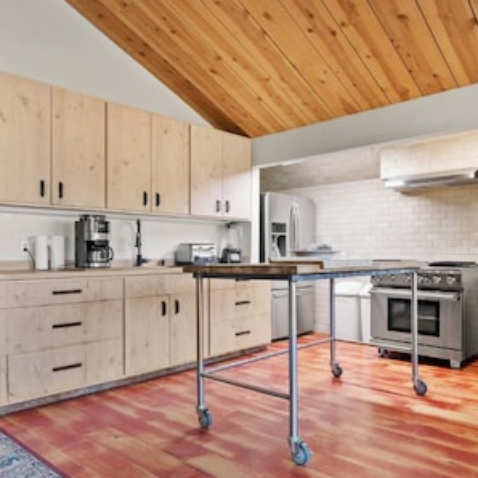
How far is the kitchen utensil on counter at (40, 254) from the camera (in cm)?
362.9
